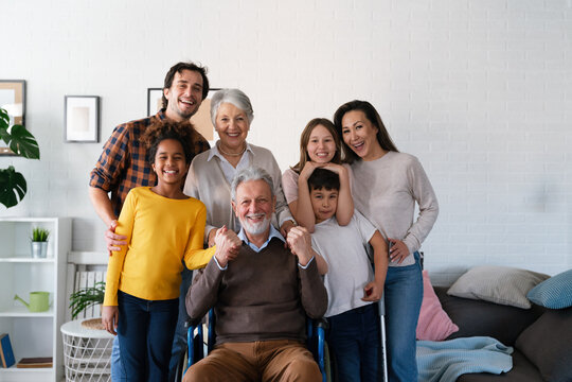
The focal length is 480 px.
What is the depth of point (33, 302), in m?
3.664
